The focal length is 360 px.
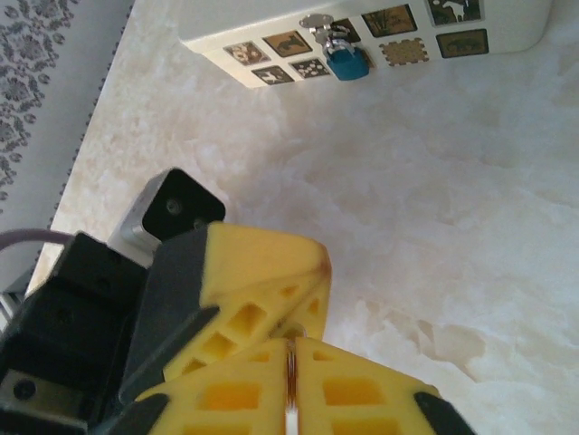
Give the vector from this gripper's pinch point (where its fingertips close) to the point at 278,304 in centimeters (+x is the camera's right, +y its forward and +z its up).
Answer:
(-0.4, 1.2, 1.1)

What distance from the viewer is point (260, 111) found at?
330mm

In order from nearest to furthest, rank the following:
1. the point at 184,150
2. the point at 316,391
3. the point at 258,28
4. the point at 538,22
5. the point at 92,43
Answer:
the point at 316,391
the point at 538,22
the point at 258,28
the point at 184,150
the point at 92,43

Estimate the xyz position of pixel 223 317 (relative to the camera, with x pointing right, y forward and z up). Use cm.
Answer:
(-1.9, 10.0, -2.7)

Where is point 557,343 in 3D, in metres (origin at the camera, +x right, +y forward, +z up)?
(0.146, 0.191, -0.066)

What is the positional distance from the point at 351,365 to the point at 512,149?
0.666 feet

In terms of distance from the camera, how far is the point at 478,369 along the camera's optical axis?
0.685ft

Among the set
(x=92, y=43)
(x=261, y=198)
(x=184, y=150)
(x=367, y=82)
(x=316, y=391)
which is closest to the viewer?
(x=316, y=391)

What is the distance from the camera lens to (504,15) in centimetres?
19.5

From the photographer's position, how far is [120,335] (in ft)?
0.426

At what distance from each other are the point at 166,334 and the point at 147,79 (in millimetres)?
420

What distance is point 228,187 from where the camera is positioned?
1.103 feet

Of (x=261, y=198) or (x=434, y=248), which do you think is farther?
(x=261, y=198)

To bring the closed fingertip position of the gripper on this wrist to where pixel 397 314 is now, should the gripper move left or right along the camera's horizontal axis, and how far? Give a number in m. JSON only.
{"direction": "right", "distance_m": 0.072}

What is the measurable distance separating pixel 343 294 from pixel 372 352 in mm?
44

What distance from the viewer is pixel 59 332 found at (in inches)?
4.52

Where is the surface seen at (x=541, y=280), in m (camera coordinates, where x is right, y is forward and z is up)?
(0.143, 0.199, -0.033)

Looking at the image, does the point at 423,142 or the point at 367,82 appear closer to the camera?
the point at 423,142

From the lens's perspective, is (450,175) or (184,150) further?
(184,150)

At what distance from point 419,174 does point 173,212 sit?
0.538 feet

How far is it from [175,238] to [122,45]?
46.2 cm

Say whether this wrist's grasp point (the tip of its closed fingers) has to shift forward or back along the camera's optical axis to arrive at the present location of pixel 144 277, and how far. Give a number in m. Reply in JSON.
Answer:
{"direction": "forward", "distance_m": 0.054}

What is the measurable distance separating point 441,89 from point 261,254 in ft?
0.669

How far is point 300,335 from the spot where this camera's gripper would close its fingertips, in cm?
2.2

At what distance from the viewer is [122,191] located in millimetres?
425

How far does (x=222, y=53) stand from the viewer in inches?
11.04

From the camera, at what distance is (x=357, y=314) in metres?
0.252
